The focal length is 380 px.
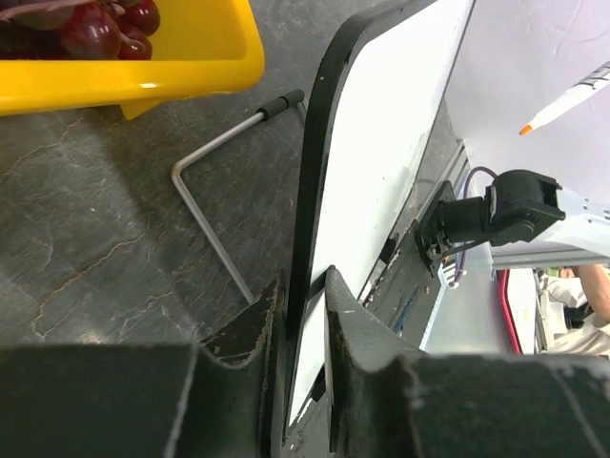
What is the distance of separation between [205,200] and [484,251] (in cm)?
74.4

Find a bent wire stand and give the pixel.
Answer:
(212, 235)

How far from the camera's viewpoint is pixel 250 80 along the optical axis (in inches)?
6.73

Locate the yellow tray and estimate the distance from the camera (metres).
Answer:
(144,72), 0.126 metres

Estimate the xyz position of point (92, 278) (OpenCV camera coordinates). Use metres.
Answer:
(-0.095, 0.021, 0.162)

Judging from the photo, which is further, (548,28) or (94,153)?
(548,28)

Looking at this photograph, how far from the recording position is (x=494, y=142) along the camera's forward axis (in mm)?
748

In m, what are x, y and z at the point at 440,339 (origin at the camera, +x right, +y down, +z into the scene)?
(0.179, 0.150, 0.513)

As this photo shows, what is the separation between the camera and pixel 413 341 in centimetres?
43.2

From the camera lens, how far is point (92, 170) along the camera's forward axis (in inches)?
6.60

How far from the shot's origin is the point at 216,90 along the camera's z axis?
15.7cm

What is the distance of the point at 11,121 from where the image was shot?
0.476 feet

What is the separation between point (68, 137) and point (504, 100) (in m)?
0.747

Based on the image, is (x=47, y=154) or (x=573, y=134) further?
(x=573, y=134)

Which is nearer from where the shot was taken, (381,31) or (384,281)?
(381,31)

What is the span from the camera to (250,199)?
0.811 ft

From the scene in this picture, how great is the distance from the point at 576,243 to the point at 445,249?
16.1 cm

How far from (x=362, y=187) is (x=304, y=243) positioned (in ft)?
0.181

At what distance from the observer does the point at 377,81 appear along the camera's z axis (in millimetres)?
121
